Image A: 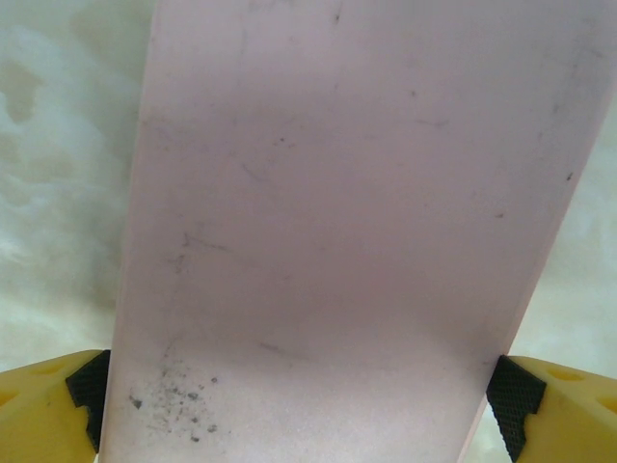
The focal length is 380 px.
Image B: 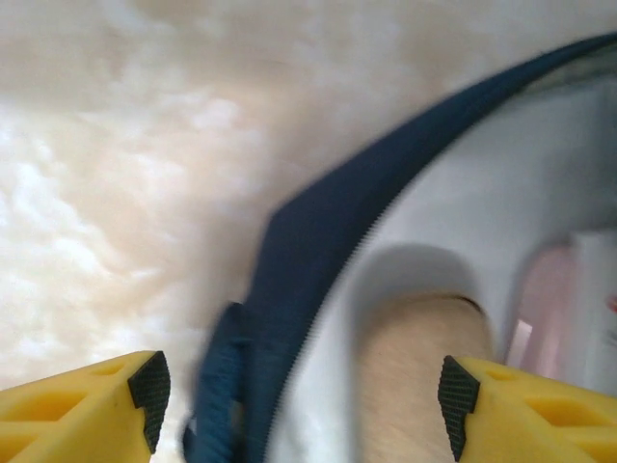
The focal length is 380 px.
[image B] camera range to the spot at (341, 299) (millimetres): 203
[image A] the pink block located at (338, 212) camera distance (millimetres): 78
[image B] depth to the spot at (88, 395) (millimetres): 69
